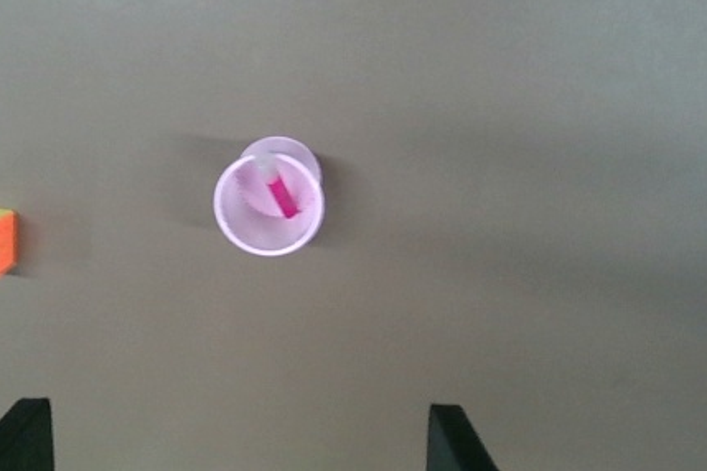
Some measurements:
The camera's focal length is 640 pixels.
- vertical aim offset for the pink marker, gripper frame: up 59 mm
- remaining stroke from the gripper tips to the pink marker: 395 mm
